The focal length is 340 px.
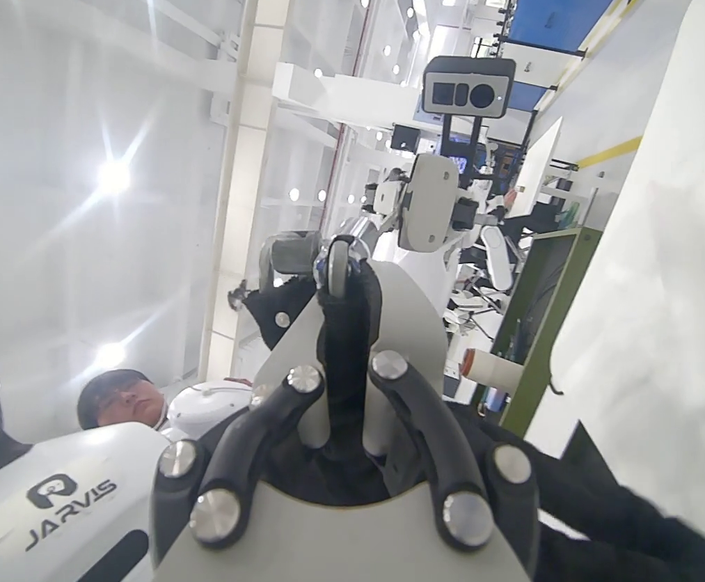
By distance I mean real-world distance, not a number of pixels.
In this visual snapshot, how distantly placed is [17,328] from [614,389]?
3.926 metres

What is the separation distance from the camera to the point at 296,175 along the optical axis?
508.9cm

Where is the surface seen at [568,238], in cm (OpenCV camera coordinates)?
(46.2, -11.2, 70.8)

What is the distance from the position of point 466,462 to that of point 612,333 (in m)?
0.465

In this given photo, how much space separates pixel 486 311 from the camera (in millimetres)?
3922

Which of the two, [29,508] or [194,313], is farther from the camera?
[194,313]

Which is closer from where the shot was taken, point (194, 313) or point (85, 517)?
point (85, 517)

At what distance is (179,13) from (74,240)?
2343mm

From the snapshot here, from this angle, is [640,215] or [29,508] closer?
[29,508]

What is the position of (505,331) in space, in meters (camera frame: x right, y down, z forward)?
(0.433, 0.115, 0.940)

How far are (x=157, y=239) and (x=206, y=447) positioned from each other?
4139mm

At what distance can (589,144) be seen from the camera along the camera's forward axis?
308.9 cm

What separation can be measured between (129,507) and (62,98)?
347.7 cm

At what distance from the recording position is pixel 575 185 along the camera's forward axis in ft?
9.961

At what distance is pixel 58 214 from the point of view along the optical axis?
269.8 cm

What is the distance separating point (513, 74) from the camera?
235 mm

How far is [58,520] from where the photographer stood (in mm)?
235

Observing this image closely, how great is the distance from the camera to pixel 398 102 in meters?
4.217

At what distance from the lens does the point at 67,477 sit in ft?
0.875

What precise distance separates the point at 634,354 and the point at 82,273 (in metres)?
3.917

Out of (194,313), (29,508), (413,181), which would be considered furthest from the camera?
(194,313)

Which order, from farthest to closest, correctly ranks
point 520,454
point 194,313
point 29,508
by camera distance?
point 194,313 → point 29,508 → point 520,454

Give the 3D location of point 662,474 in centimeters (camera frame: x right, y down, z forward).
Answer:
(26.5, 15.6, 26.8)
